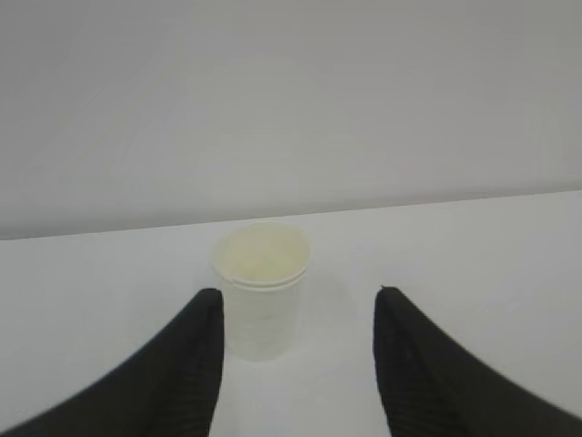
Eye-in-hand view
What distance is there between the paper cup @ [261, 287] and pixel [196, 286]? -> That's roughly 13.8 centimeters.
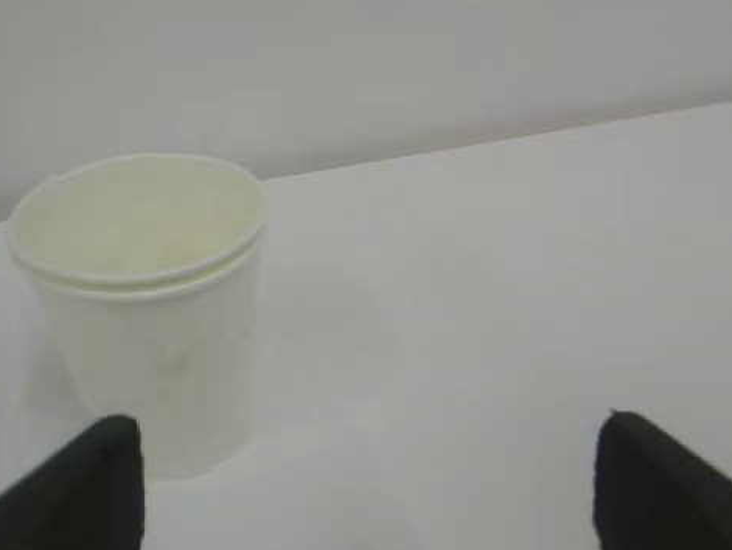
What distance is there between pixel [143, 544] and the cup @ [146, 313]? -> That's roughly 7.7 centimeters.
